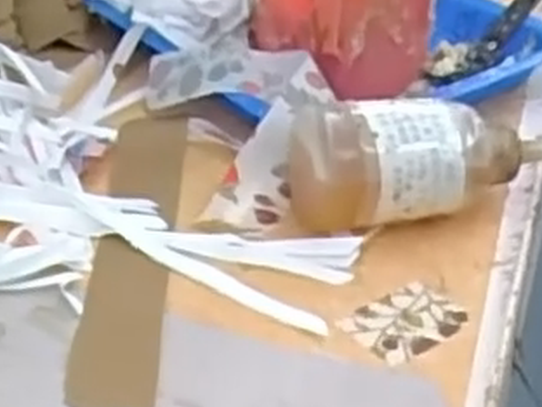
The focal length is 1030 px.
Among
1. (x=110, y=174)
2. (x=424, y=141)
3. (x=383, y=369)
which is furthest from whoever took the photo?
(x=110, y=174)

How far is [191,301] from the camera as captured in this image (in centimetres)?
50.2

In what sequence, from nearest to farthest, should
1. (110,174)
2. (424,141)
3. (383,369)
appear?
1. (383,369)
2. (424,141)
3. (110,174)

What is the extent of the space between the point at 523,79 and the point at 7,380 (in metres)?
0.38

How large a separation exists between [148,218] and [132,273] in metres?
0.04

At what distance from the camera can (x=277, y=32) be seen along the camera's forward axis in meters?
0.64

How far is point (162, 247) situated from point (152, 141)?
0.11m

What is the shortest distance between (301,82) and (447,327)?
0.17 metres

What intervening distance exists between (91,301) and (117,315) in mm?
15

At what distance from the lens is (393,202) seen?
20.71 inches

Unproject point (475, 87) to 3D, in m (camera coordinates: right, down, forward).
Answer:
(0.119, -0.068, 0.634)

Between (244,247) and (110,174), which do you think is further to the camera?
(110,174)

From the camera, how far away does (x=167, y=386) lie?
449mm

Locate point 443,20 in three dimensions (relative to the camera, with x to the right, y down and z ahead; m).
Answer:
(0.116, -0.125, 0.733)

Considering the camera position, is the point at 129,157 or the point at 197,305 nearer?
the point at 197,305

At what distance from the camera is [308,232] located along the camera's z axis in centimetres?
54.0

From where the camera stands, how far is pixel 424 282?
0.52 m

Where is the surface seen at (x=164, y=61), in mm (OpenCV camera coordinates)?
(-67, -89, 649)

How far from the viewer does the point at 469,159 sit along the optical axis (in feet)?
1.75

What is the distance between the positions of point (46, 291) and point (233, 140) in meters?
0.17

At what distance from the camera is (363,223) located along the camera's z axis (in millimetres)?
546

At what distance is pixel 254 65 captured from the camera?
24.74 inches
